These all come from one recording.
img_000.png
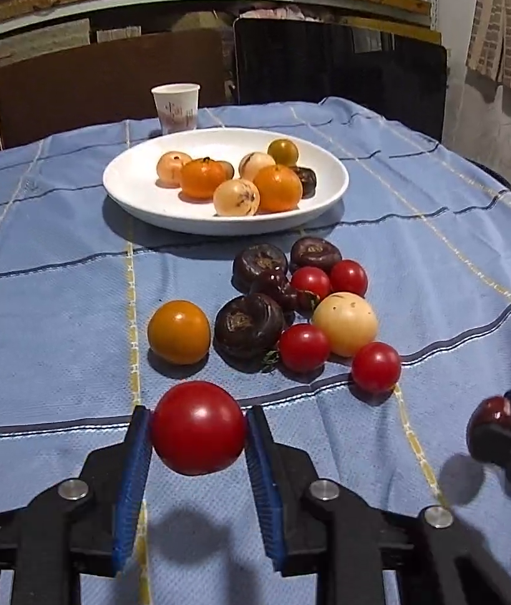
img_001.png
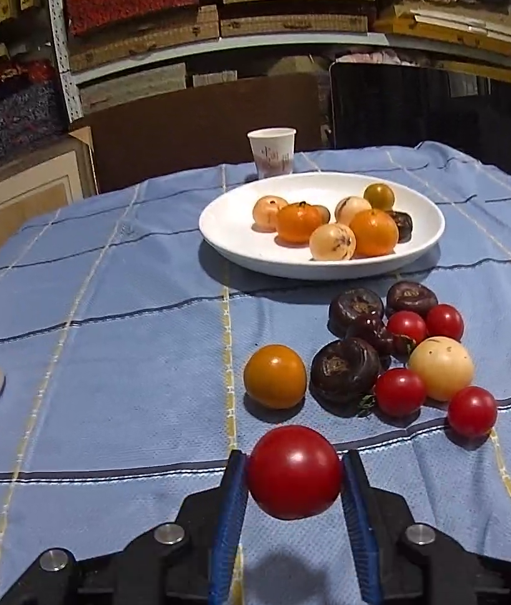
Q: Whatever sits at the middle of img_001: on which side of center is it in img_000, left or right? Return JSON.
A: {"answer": "left"}
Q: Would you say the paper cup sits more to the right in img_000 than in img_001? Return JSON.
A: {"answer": "no"}
